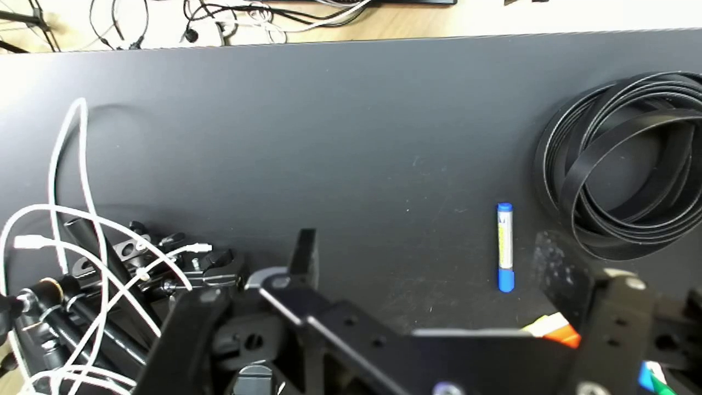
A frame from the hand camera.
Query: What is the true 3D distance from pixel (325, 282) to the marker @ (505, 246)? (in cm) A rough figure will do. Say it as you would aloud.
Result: Twenty-five centimetres
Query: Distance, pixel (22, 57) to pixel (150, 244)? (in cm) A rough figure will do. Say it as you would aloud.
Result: Twenty-seven centimetres
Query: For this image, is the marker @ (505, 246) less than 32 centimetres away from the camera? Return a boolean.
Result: False
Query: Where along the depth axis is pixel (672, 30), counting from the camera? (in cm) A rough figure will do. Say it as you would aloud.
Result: Forty-seven centimetres
